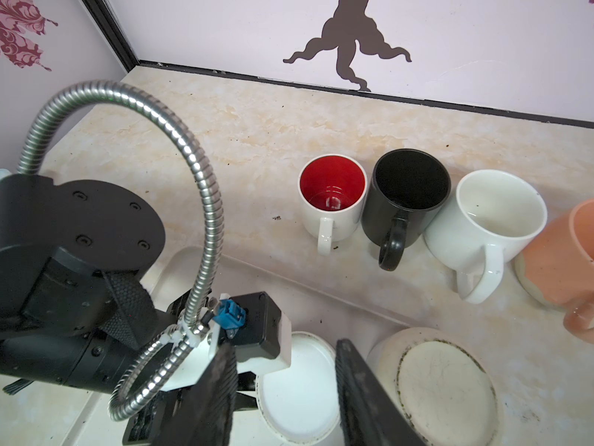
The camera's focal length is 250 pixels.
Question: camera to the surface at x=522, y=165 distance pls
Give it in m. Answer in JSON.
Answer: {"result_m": 0.390}

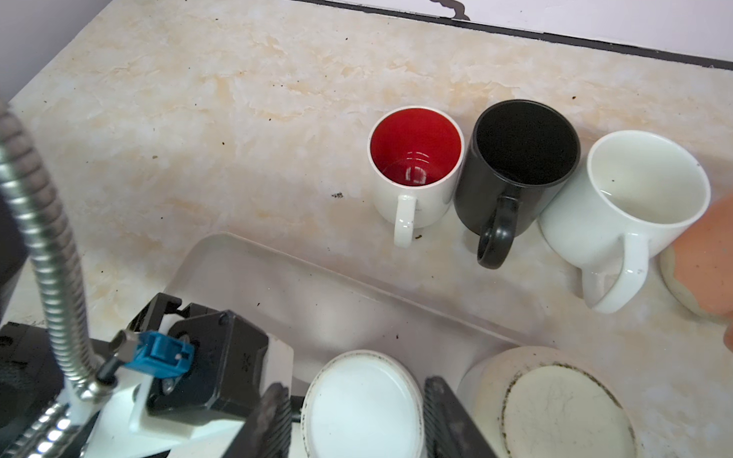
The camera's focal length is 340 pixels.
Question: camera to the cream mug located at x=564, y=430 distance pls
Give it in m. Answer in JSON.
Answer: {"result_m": 0.191}

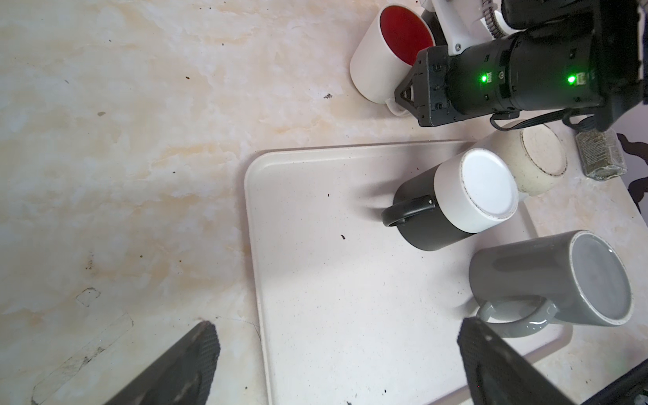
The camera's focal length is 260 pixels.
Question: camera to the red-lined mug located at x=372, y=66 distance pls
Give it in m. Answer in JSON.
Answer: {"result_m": 0.313}

